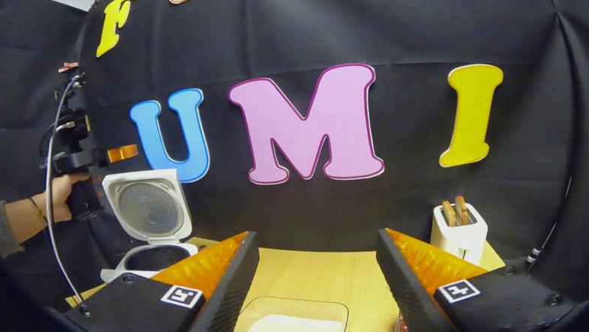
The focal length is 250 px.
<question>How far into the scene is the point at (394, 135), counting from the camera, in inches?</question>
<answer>21 in</answer>
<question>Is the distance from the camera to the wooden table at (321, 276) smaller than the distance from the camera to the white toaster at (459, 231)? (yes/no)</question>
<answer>no</answer>
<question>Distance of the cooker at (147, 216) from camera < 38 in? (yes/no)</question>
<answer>yes</answer>
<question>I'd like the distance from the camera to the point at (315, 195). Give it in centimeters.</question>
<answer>65 cm</answer>
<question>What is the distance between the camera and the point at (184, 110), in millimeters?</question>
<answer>614 mm</answer>
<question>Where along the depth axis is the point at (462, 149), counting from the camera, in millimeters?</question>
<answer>510 mm</answer>
